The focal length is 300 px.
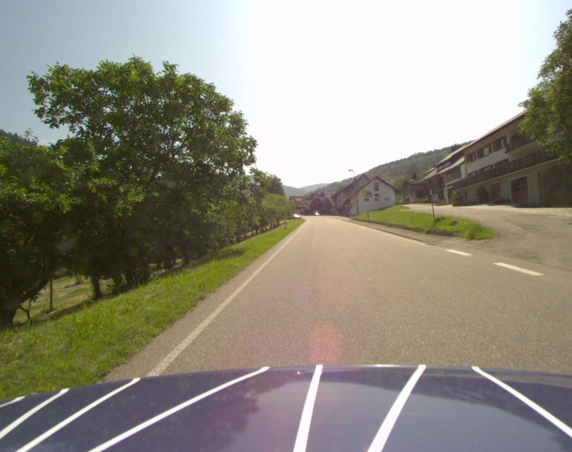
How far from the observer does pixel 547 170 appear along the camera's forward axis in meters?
24.8

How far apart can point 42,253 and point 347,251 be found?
954cm

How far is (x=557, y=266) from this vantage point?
6.92m

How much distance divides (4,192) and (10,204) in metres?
0.97

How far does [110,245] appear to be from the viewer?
10998 mm

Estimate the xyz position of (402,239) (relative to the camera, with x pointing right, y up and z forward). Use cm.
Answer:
(675, -76, 1679)

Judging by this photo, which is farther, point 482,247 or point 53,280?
point 482,247

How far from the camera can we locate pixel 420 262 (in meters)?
9.00

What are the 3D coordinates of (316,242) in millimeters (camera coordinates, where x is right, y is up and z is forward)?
(1780, -904, 16501)

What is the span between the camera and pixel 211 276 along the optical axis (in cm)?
842

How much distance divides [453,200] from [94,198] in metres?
51.3

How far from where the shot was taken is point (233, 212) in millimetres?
14697

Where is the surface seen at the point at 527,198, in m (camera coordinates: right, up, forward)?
(24.67, 2.74, 28.13)

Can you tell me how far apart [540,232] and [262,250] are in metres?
11.6

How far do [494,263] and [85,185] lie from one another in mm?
11025

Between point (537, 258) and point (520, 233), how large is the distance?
15.5 feet

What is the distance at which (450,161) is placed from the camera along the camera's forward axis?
58.9 meters

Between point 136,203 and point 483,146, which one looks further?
point 483,146

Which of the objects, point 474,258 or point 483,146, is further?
point 483,146

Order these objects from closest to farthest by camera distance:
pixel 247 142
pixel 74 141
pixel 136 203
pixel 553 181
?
pixel 136 203, pixel 74 141, pixel 247 142, pixel 553 181

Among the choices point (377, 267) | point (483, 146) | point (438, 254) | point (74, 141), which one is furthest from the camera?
point (483, 146)

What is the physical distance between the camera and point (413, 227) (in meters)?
19.8

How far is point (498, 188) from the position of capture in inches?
1275
